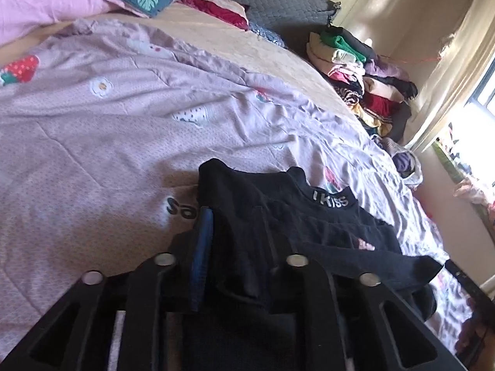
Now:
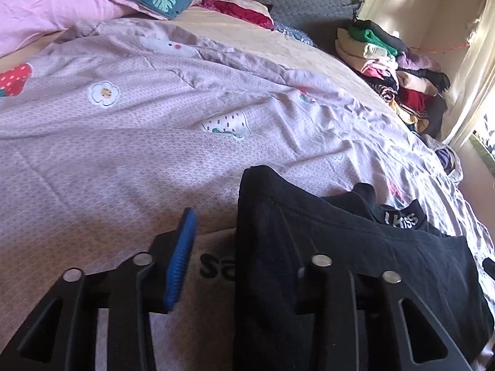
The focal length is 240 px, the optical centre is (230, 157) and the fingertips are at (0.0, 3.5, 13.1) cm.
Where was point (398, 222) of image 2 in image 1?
[326, 200]
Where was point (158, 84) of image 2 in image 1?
[141, 81]
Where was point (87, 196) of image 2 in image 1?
[93, 158]
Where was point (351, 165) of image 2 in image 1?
[289, 153]
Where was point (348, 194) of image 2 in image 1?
[280, 173]
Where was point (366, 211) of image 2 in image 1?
[295, 187]
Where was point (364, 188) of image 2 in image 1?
[295, 169]
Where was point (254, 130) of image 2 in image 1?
[212, 121]
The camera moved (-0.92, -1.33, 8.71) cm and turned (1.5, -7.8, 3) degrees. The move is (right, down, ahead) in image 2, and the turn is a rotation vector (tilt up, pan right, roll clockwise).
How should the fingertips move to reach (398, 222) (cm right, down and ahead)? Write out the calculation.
In image 1: (326, 200)
Lens distortion: too large to triangulate
Estimated depth: about 22.5 cm
Right of the camera: about 19.9 cm
Down from the camera: about 7.8 cm
Offset = (right, down, depth) - fingertips = (19.9, 7.8, 22.5) - (0.0, 3.5, 13.1) = (19.9, 4.3, 9.4) cm
Is that point where the fingertips would close? no
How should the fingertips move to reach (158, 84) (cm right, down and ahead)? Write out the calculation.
In image 1: (141, 81)
Lens distortion: too large to triangulate
Estimated depth: about 28.4 cm
Right of the camera: about -9.1 cm
Down from the camera: about -9.3 cm
Offset = (right, down, depth) - fingertips = (-9.1, -9.3, 28.4) - (0.0, 3.5, 13.1) = (-9.1, -12.8, 15.3) cm
Is that point where the fingertips would close? no
